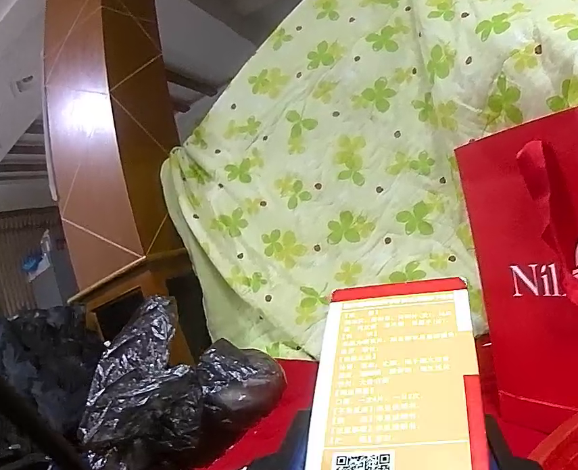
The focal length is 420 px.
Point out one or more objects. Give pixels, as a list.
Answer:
- yellow box (397, 409)

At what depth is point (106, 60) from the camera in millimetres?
1273

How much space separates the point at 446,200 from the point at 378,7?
2.132 ft

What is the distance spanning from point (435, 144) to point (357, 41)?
411 millimetres

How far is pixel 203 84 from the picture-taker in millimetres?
4008

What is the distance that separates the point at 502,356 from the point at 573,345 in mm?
99

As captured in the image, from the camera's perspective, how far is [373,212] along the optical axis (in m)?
1.114

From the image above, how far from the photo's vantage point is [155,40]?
1.574 m

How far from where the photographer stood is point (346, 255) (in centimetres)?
112.0

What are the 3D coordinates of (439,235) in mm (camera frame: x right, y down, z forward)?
(381, -5, 1019)

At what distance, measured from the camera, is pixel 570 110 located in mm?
274

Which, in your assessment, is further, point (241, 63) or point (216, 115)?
point (241, 63)

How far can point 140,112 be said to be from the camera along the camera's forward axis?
139.7 centimetres

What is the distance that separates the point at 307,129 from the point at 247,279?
1.520ft

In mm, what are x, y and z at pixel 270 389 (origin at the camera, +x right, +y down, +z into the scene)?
(-10, 67, 176)

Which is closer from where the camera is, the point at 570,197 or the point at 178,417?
the point at 178,417

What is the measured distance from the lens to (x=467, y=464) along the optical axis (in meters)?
0.077
